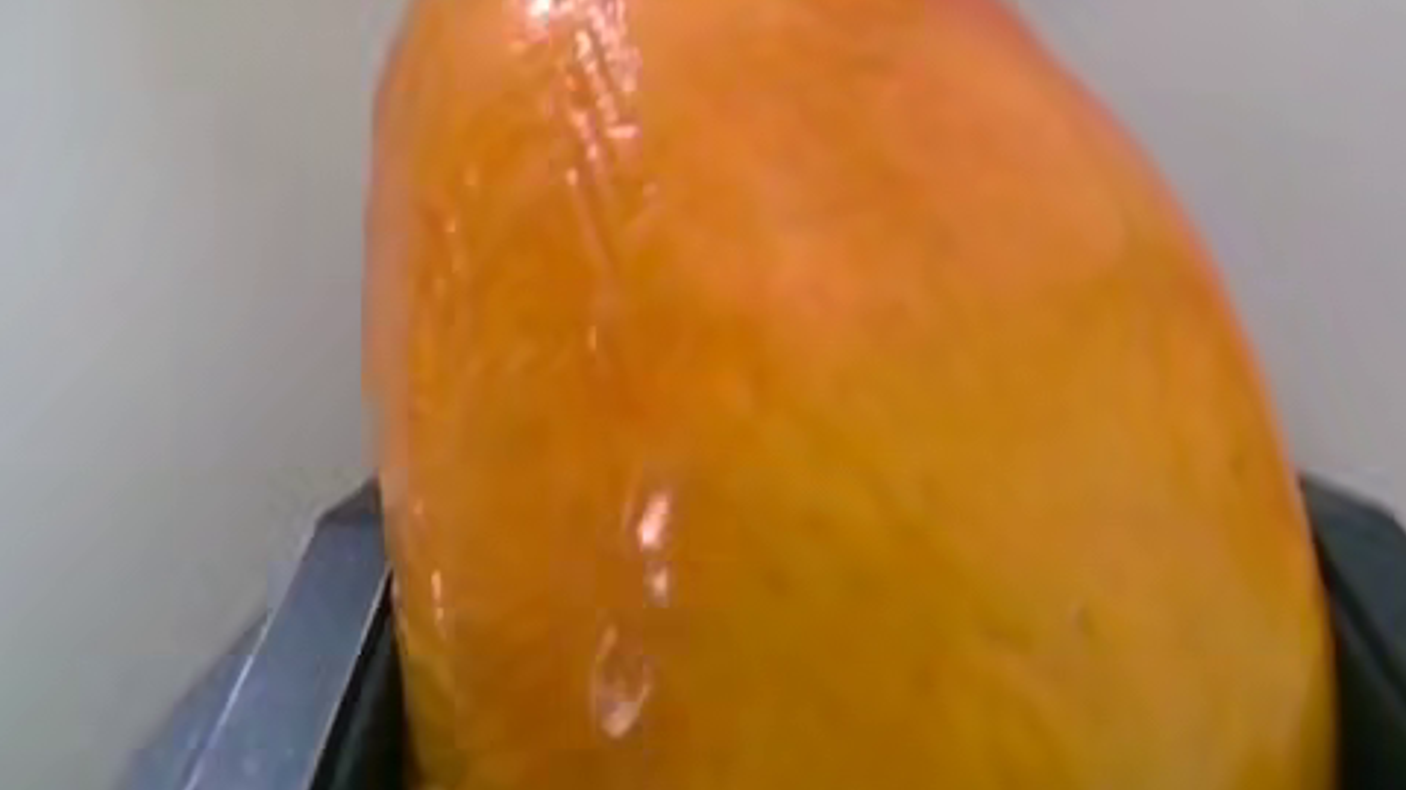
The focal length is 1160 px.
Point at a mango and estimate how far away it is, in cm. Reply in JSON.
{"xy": [855, 535], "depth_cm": 5.5}
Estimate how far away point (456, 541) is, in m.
0.06
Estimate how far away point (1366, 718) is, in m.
0.06
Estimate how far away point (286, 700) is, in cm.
6.1
